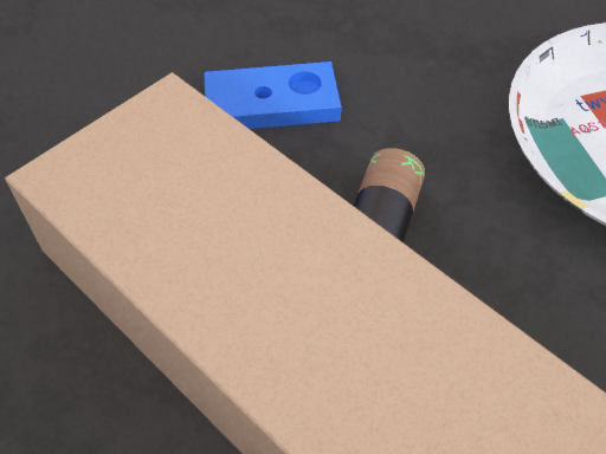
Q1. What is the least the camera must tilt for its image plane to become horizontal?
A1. approximately 36 deg

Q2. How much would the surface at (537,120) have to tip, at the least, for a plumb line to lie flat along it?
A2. approximately 59 deg

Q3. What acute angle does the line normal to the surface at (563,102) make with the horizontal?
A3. approximately 90 deg

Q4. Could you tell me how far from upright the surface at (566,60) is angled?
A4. approximately 51 deg

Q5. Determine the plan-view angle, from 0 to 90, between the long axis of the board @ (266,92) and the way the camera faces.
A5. approximately 83 deg

